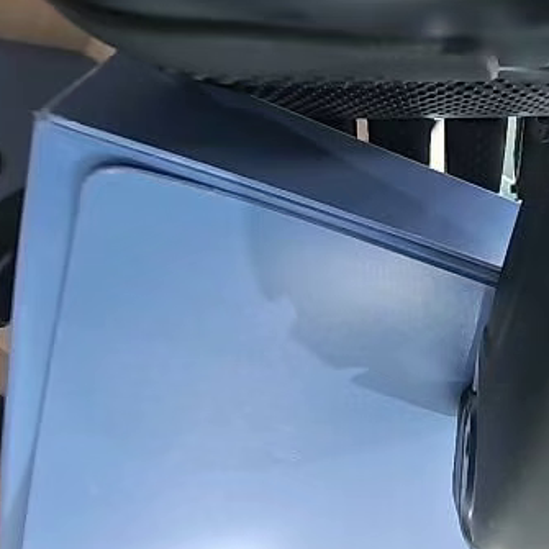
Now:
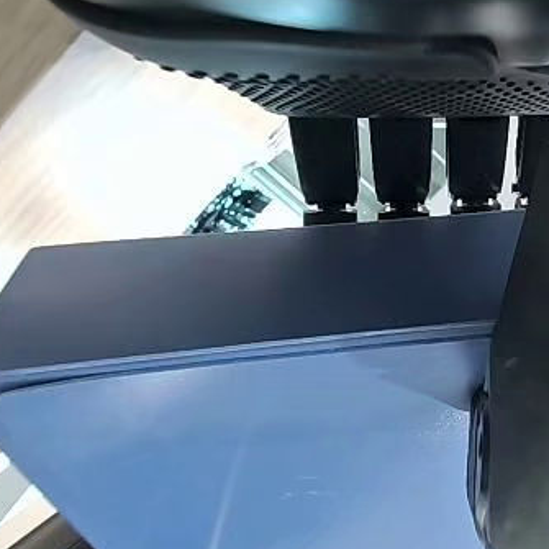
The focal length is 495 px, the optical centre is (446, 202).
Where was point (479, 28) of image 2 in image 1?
on the gripper
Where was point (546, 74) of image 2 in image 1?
on the gripper
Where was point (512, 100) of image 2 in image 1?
on the gripper
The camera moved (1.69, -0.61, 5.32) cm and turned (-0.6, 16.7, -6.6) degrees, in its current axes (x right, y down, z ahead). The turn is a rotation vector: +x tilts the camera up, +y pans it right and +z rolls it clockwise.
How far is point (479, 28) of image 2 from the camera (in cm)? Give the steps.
In image 1: it moves with the camera, so can't triangulate
Depth by eye ≈ 5.6 cm
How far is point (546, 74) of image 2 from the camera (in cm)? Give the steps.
In image 1: it moves with the camera, so can't triangulate
Depth by eye ≈ 8.2 cm
